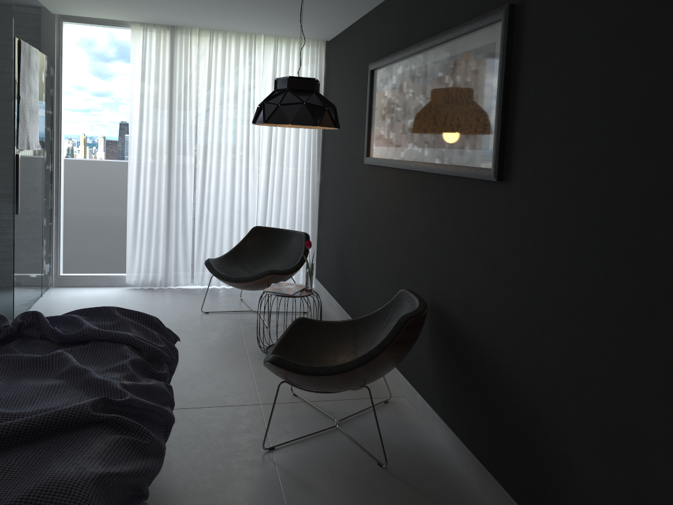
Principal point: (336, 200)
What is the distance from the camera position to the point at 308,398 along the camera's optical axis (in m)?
3.33

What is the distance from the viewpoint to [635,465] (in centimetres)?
167

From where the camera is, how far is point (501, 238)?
243 cm

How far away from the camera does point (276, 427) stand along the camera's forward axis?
9.74 feet

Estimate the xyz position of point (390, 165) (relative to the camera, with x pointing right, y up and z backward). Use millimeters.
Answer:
(344, 226, -3723)

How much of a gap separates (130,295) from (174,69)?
7.01ft

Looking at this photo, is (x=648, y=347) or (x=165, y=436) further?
(x=165, y=436)

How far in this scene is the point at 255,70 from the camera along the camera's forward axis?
222 inches

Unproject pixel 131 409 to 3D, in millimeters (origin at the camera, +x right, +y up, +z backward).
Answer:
(-711, -727, -2016)

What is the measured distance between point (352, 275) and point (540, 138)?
2663 mm

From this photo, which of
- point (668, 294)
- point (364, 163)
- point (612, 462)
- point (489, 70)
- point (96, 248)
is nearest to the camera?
point (668, 294)

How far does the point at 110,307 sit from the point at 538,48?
2160 millimetres

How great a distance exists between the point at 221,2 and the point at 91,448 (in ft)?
11.4

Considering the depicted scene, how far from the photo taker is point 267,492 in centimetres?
241

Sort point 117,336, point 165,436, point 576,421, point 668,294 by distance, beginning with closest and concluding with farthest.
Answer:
point 668,294, point 576,421, point 165,436, point 117,336

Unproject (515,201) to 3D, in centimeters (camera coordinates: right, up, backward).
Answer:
(72, 0, -233)

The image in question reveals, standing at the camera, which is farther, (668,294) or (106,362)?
(106,362)

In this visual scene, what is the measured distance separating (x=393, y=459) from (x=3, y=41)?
376 centimetres

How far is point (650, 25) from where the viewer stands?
167 centimetres

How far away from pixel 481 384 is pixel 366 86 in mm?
2534

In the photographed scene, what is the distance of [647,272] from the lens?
1653 millimetres

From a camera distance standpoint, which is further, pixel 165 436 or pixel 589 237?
pixel 165 436

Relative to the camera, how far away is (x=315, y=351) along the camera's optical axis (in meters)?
3.19
